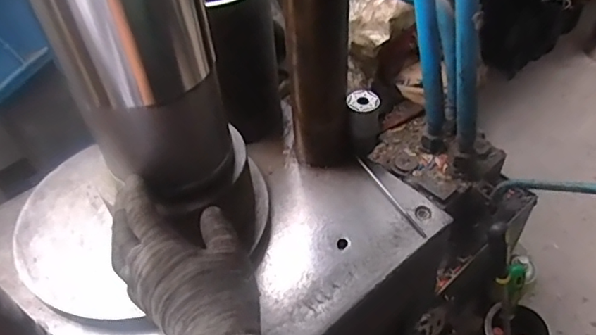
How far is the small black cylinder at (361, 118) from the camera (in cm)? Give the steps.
Edge pixels: (359, 89), (367, 156)
Real size ≈ 8.2 cm
Apparent size = √((367 - 359)² + (156 - 89)²) = 67 px
Focal length ≈ 510 px
Depth = focal length · real size / apparent size = 510 · 8.2 / 67 = 62.4 cm
